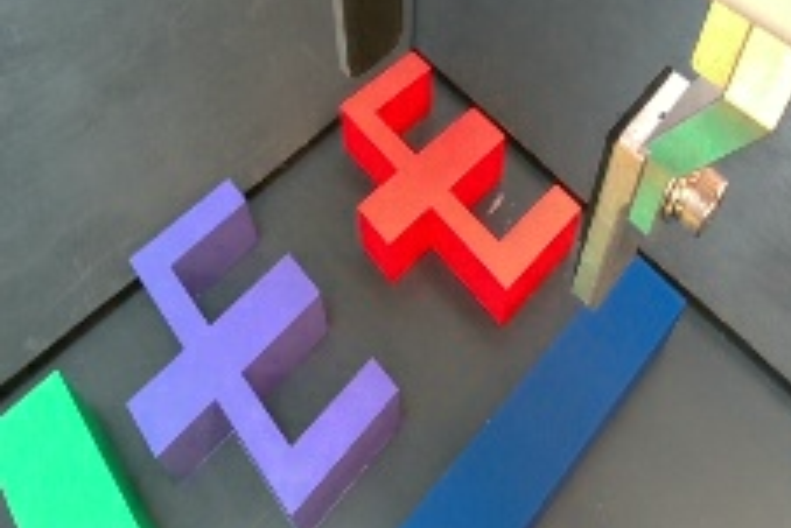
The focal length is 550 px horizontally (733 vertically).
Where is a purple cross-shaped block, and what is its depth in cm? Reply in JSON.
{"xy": [211, 393], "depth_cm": 27.4}
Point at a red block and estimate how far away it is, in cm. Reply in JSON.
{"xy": [421, 204], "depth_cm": 33.2}
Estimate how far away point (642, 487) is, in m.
0.282
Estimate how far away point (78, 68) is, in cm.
31.2
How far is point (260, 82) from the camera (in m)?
0.369
